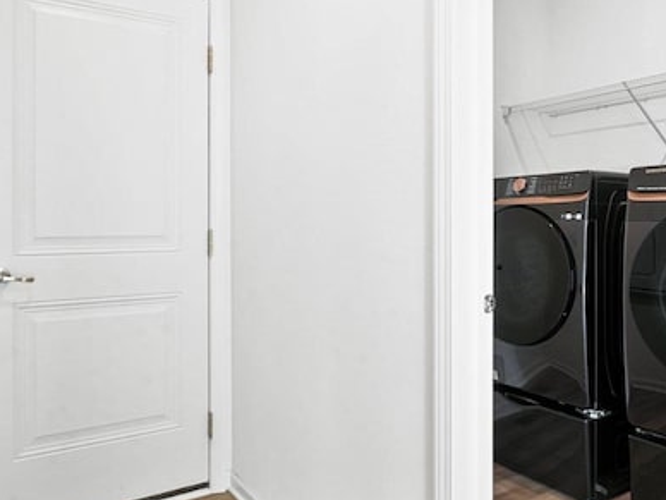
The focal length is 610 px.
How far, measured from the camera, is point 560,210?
2254 mm

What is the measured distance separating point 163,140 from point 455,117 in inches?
52.8

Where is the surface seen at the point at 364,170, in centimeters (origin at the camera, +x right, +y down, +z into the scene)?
(9, -21, 160)

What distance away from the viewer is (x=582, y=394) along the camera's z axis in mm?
2210

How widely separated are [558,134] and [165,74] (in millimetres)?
2021

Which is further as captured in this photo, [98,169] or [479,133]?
[98,169]

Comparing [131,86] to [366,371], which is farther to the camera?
[131,86]

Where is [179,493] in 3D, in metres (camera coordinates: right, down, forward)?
(-0.58, 0.92, 2.38)

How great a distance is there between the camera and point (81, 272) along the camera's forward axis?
218cm

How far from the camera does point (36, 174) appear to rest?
2087 mm

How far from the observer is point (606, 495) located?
2.27 meters

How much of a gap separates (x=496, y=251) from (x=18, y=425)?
6.22 ft

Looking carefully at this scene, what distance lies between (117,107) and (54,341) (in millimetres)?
843

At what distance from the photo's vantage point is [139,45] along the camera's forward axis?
2223 millimetres

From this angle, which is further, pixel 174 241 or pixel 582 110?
pixel 582 110

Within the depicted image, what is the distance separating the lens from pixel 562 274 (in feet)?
7.40

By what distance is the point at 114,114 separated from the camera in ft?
7.19

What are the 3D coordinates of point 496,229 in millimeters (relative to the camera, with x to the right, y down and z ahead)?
(698, -89, 2537)

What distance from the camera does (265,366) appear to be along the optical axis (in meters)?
2.16

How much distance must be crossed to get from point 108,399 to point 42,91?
109 cm

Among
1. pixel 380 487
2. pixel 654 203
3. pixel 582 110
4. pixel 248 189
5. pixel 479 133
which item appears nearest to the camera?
pixel 479 133

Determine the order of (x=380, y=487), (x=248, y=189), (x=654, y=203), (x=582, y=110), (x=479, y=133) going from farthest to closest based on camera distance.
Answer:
(x=582, y=110), (x=248, y=189), (x=654, y=203), (x=380, y=487), (x=479, y=133)

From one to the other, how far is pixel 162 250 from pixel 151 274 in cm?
10
